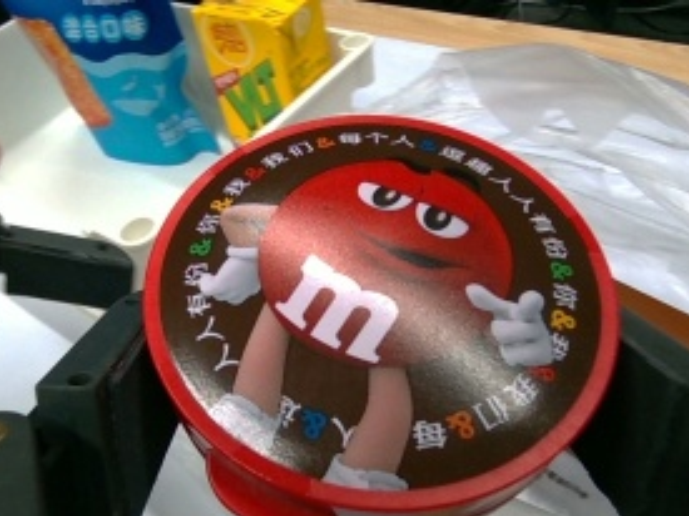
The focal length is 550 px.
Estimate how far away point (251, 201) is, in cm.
8.7
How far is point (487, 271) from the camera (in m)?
0.080
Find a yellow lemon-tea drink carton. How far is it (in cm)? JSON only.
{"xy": [266, 41], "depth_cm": 29.1}
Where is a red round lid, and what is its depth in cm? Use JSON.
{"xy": [384, 306], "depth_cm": 7.7}
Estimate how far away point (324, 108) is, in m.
0.298
